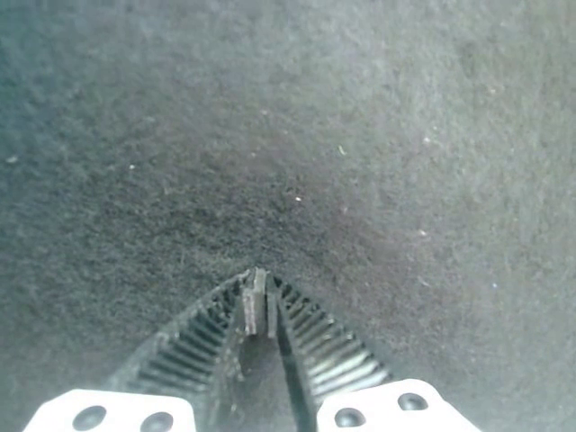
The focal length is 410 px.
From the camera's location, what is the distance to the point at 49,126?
122 mm

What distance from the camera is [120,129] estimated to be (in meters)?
0.126

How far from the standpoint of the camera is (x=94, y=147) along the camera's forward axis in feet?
0.411

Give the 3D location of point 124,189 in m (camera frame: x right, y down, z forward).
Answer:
(-0.050, -0.007, 0.129)

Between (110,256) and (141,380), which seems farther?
(110,256)

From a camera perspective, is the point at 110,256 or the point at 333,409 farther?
the point at 110,256

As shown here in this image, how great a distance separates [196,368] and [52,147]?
3.12 inches

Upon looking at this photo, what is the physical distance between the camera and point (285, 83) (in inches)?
5.07

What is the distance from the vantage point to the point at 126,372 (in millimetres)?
96

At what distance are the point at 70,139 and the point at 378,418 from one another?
0.113 meters

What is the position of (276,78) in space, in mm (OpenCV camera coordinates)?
(-2, -41, 128)

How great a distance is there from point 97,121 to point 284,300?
0.256 feet

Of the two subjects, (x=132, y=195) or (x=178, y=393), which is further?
(x=132, y=195)

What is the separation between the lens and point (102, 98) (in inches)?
4.85

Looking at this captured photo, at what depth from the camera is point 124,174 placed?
0.128 m

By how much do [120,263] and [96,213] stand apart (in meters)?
0.017

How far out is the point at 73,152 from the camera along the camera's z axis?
0.410 ft

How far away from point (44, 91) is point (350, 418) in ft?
0.393

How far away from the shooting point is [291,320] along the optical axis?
11.3 centimetres

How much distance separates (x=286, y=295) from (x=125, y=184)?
0.200ft

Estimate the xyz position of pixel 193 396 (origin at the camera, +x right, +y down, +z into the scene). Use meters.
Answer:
(-0.020, 0.042, 0.092)
